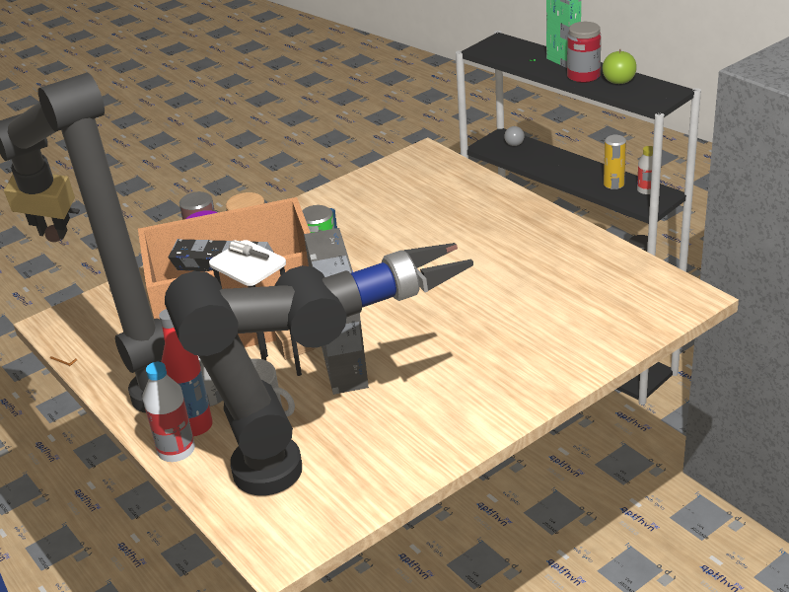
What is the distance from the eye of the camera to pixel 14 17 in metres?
5.937

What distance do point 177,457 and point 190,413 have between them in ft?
0.242

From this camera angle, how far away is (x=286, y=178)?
4384 millimetres

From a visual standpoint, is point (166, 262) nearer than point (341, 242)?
No

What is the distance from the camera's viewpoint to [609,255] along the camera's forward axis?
7.460ft

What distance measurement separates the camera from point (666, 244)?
3.833 meters

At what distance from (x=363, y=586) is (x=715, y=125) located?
4.330 ft

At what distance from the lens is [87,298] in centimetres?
229.3

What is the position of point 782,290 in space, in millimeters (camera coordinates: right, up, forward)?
(811, 11, 2452)

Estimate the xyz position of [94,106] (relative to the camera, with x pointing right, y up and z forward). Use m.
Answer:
(-0.444, 0.281, 1.735)

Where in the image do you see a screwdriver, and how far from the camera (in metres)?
[245,250], 1.914 metres

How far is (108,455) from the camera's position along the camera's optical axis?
321.5cm

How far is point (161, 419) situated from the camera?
72.50 inches

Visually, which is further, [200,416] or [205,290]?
[200,416]

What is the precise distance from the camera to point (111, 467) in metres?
3.176

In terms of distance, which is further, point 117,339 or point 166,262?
point 166,262

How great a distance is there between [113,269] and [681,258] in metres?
1.701

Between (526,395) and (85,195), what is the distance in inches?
30.74
